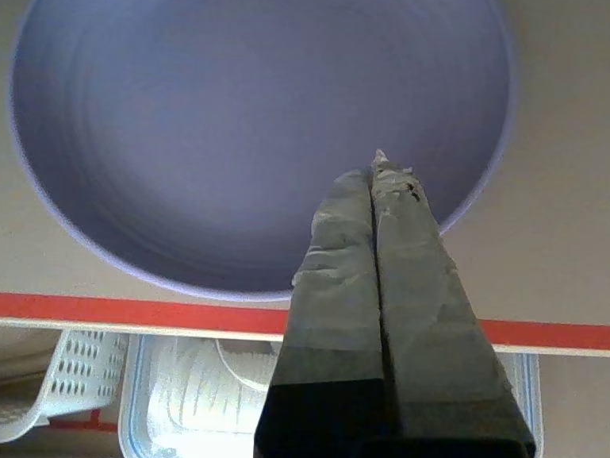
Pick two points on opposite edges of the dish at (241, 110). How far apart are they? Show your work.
Real size ≈ 19.2 cm
Edges: (10, 110), (510, 110)
Apparent size = 510 − 10 = 500 px
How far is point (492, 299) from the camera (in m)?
0.201
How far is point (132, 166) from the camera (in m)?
0.211
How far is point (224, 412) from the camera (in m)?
0.369
